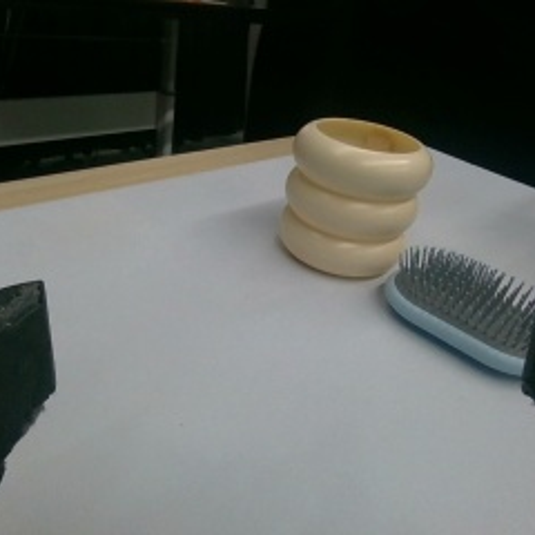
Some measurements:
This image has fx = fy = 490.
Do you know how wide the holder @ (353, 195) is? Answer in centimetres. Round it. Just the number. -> 10
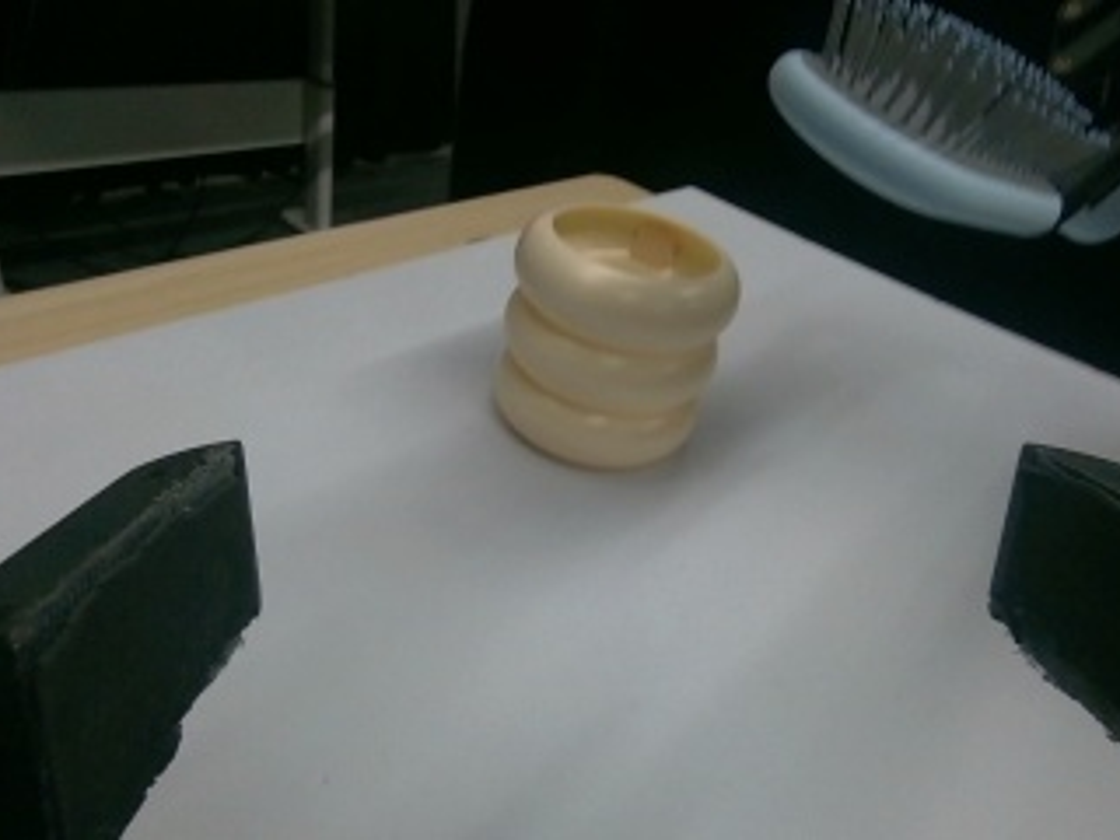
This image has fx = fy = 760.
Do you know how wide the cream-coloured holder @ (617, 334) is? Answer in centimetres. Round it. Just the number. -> 10
